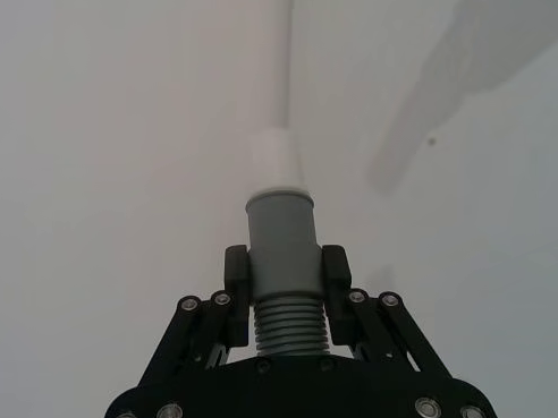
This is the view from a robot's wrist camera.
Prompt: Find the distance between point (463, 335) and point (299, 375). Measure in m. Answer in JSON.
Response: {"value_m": 0.122}

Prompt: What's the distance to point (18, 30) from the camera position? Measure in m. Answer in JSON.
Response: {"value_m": 0.316}

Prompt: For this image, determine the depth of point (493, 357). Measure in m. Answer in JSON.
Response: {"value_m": 0.191}

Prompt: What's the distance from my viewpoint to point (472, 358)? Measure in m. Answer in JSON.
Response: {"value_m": 0.199}

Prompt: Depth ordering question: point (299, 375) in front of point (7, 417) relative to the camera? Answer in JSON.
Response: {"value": true}

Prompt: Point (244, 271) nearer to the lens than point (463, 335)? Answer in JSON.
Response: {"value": true}

